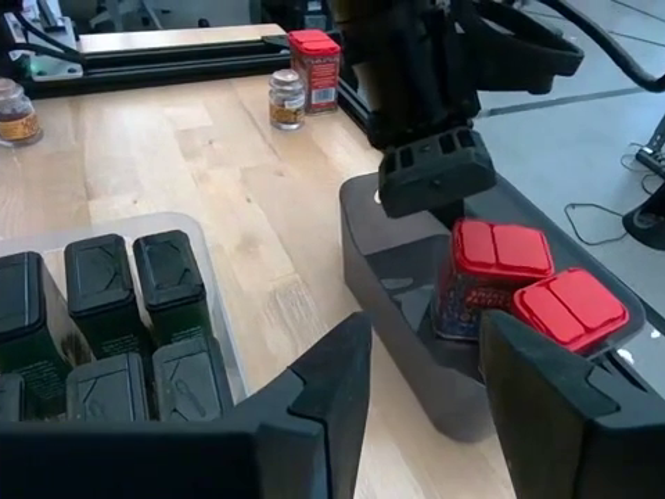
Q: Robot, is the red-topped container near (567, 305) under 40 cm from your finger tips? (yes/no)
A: Yes.
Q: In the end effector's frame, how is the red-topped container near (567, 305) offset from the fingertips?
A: 10.4 cm to the right; 7.1 cm down; 14.7 cm forward.
